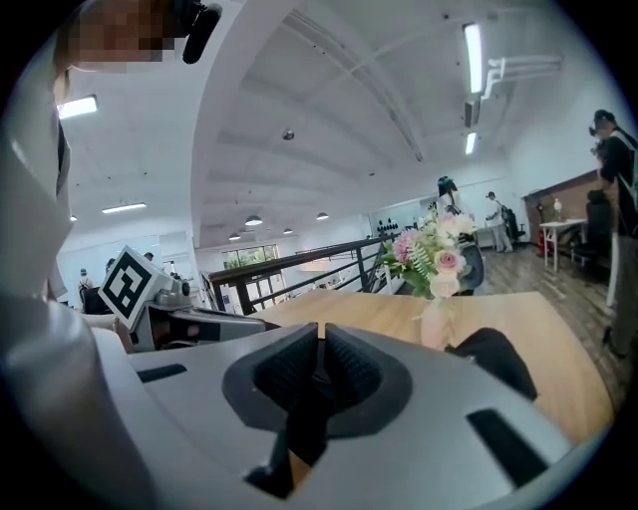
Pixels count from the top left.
Prompt: Is it the surface at (294, 312) or the surface at (411, 246) that's closer to the camera?
Response: the surface at (411, 246)

Prompt: Estimate the camera's range to the surface at (404, 139). (Unit: metres)
Response: around 3.06 metres

Prompt: Estimate the camera's range to the surface at (291, 150). (Unit: metres)
Response: around 3.36 metres

Prompt: How far is the surface at (347, 237) from me, looking through this camera? (Unit: metres)
Response: around 6.13 metres

Prompt: If I'm looking through this camera, how far away is the surface at (354, 123)? (Unit: metres)
Response: around 2.69 metres

Prompt: Taking depth into account, what's the distance between the surface at (270, 164) and the surface at (411, 246)? (Unit: metres)
Response: around 4.45 metres

